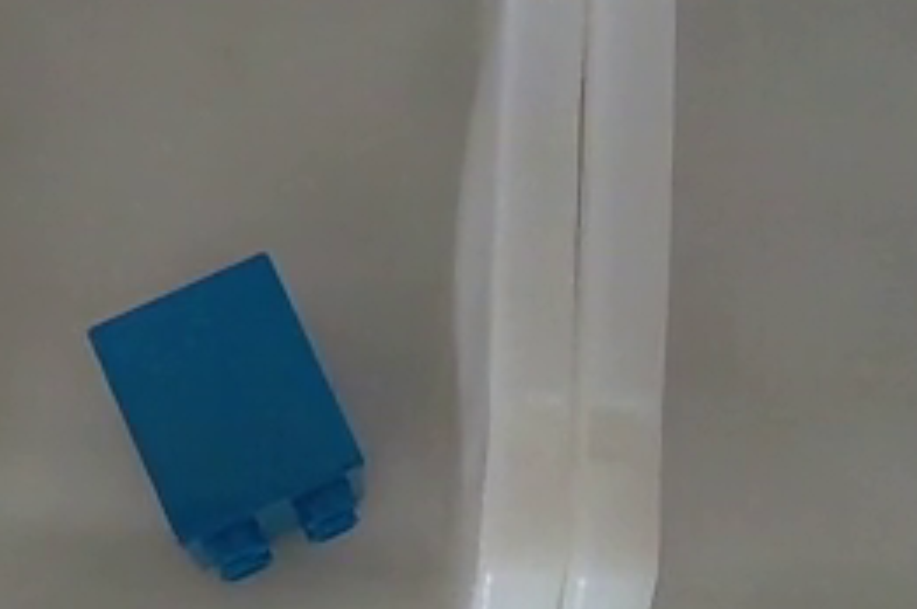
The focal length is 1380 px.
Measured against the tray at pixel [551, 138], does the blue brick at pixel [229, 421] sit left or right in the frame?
left
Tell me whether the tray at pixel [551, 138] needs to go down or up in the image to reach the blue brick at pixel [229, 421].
down
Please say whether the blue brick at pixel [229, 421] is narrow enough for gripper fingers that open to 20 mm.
no
